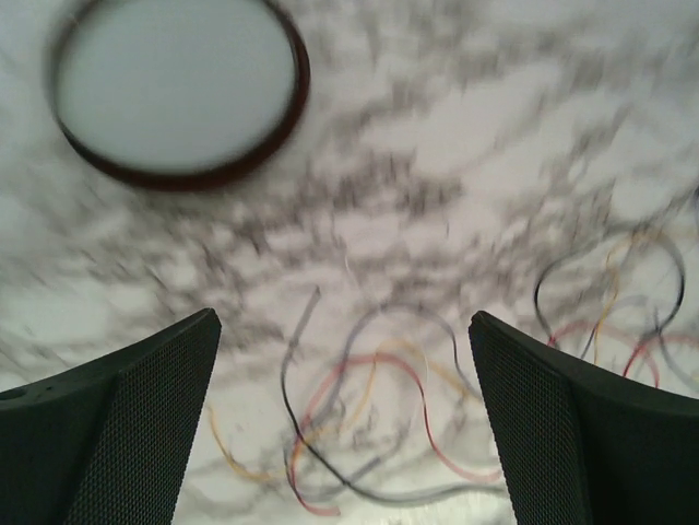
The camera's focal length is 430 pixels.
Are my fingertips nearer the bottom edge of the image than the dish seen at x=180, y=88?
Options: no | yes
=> yes
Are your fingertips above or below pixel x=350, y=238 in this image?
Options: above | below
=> below
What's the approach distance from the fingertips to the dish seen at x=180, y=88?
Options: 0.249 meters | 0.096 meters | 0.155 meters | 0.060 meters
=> 0.249 meters
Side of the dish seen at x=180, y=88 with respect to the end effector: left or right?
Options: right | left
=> left
